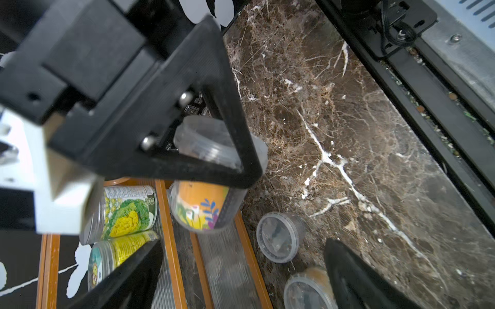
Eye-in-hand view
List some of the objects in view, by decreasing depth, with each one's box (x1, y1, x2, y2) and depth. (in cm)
- clear plastic cup: [257, 212, 305, 263], 27.3 cm
- clear plastic cup: [284, 267, 337, 309], 23.5 cm
- wooden tray: [36, 178, 273, 309], 20.1 cm

